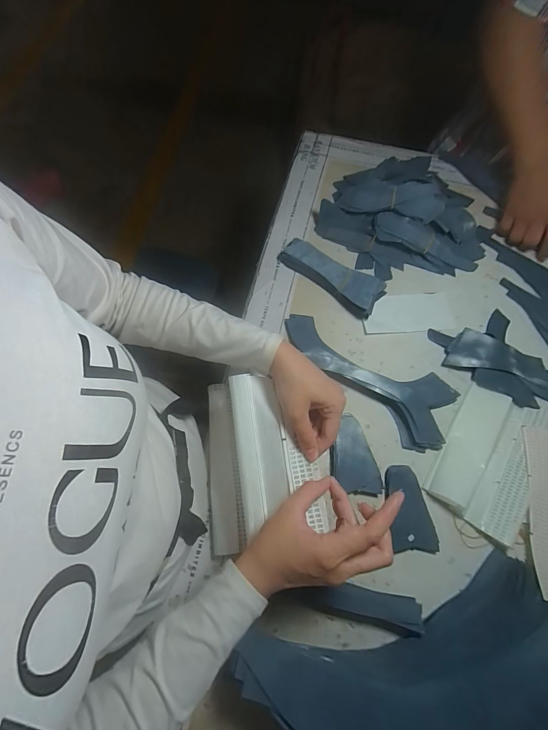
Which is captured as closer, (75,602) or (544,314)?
(75,602)

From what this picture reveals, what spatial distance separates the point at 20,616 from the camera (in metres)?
0.14

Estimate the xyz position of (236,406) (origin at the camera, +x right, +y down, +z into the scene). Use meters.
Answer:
(-0.042, 0.043, 0.372)

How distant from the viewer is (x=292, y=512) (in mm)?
318

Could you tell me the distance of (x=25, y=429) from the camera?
5.81 inches

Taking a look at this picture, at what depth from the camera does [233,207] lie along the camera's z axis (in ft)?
6.98

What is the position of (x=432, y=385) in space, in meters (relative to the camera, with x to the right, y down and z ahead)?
(0.225, 0.025, 0.499)

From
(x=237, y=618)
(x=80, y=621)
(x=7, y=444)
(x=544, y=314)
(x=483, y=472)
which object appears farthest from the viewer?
(x=544, y=314)

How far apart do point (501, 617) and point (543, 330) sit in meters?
0.41

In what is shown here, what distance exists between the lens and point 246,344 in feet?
1.16

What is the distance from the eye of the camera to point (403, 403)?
476mm

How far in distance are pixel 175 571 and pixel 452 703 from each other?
0.892 feet

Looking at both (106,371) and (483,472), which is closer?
(106,371)

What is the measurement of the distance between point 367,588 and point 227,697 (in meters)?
0.19

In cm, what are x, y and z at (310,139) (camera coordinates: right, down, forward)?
(7.2, -46.1, 64.8)

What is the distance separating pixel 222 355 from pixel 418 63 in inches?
61.09

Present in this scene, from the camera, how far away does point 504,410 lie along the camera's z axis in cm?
50.1

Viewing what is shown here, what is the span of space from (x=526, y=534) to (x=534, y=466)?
0.09 meters

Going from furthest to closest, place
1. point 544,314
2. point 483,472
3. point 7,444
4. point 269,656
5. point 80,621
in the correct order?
point 544,314 → point 483,472 → point 269,656 → point 80,621 → point 7,444

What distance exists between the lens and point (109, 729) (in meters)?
0.26

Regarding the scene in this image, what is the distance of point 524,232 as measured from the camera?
559 mm

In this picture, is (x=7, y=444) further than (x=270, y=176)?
No

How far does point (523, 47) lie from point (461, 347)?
47.0 cm
